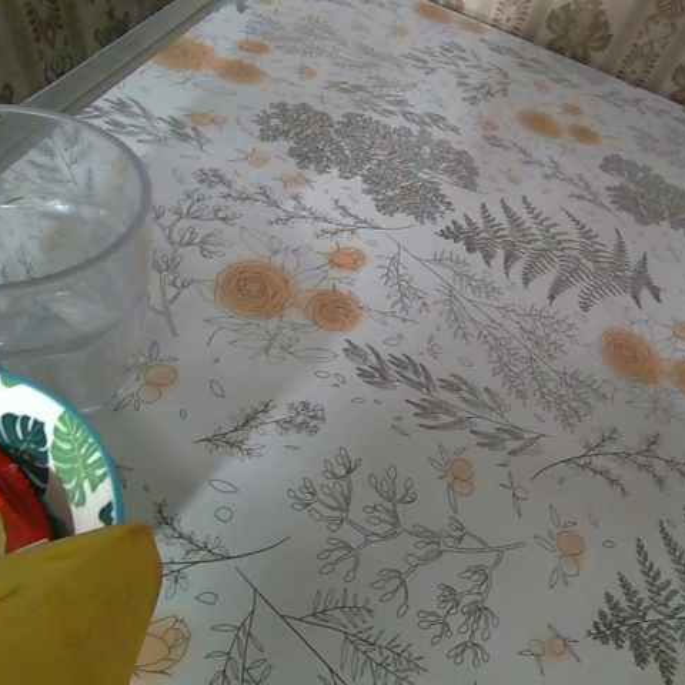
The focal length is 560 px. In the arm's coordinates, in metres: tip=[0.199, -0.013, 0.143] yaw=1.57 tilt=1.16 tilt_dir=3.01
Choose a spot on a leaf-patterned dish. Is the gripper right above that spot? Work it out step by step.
Leaf-patterned dish: at (59, 453)
Where the gripper would land: (322, 672)
Error right in the picture ≈ -0.093 m
Error up in the picture ≈ 0.048 m
Picture right, in the arm's axes = (cos(yaw), sin(yaw)) = (cos(1.57), sin(1.57)) = (0.001, 1.000)
Picture up, in the arm's axes = (-sin(yaw), cos(yaw)) = (-1.000, 0.001)
Move = error right × picture right + error up × picture up = -0.093 × (0.001, 1.000) + 0.048 × (-1.000, 0.001) = (-0.048, -0.093) m
Target = tip + move = (0.199, -0.013) + (-0.048, -0.093) = (0.151, -0.106) m
Distance to move = √((-0.048)² + (-0.093)²) = 0.105 m
Lined up (within 0.02 m)? 0.105 ≥ 0.02, so no
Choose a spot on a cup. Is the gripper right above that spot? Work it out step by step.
Cup: at (56, 191)
Where the gripper would land: (322, 672)
Error right in the picture ≈ -0.125 m
Error up in the picture ≈ 0.140 m
Picture right, in the arm's axes = (cos(yaw), sin(yaw)) = (cos(1.57), sin(1.57)) = (0.001, 1.000)
Picture up, in the arm's axes = (-sin(yaw), cos(yaw)) = (-1.000, 0.001)
Move = error right × picture right + error up × picture up = -0.125 × (0.001, 1.000) + 0.140 × (-1.000, 0.001) = (-0.140, -0.125) m
Target = tip + move = (0.199, -0.013) + (-0.140, -0.125) = (0.059, -0.138) m
Distance to move = √((-0.140)² + (-0.125)²) = 0.188 m
Lined up (within 0.02 m)? 0.188 ≥ 0.02, so no
